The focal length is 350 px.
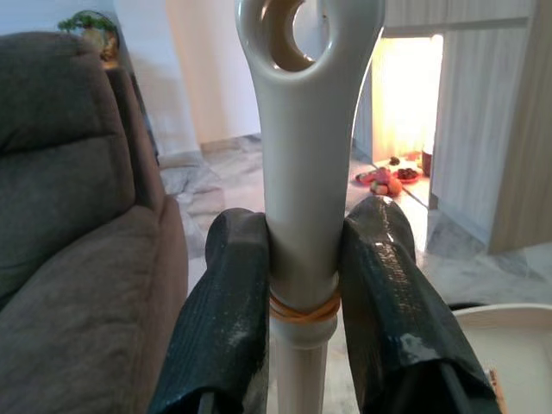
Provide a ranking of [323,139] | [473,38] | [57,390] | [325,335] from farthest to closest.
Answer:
[473,38]
[57,390]
[325,335]
[323,139]

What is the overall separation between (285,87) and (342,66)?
12mm

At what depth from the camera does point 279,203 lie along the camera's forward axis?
0.275 feet

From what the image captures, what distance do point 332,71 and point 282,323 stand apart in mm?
68

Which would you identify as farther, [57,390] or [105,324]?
[105,324]

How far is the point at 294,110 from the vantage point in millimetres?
71

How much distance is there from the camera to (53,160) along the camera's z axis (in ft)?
2.739

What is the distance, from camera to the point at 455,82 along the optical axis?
1298 mm

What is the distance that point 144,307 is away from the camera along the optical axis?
0.570 metres

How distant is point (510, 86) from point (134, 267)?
1148 mm

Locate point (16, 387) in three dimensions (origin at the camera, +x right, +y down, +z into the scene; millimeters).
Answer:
(-305, 214, 415)

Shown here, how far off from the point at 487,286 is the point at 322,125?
1327 mm

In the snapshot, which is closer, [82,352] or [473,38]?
[82,352]

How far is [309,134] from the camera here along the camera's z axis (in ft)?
0.240

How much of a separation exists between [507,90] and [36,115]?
129.4 centimetres

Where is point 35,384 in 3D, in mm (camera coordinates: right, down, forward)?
(-284, 211, 416)

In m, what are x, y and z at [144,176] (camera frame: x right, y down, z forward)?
(-0.341, -0.075, 0.907)

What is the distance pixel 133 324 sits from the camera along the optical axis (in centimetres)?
52.2

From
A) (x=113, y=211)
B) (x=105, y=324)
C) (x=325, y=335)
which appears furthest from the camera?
(x=113, y=211)

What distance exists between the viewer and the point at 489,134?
1181 mm

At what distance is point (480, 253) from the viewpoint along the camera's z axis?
1321 millimetres

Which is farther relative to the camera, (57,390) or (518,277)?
(518,277)

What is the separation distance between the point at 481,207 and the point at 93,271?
127.5 cm
